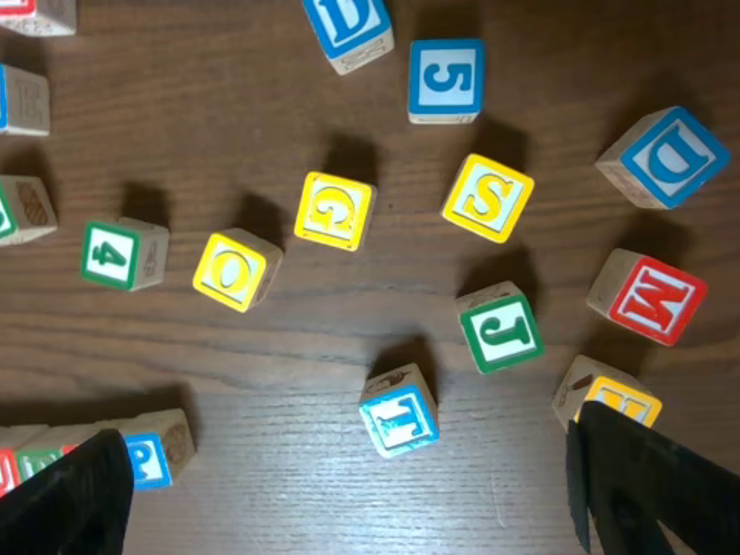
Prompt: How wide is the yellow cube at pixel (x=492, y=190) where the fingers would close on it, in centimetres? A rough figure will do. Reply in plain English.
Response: The breadth of the yellow cube at pixel (x=492, y=190) is about 3 centimetres.

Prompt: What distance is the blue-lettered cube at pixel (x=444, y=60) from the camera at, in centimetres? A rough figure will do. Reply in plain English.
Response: In camera coordinates, the blue-lettered cube at pixel (x=444, y=60) has a depth of 21 centimetres.

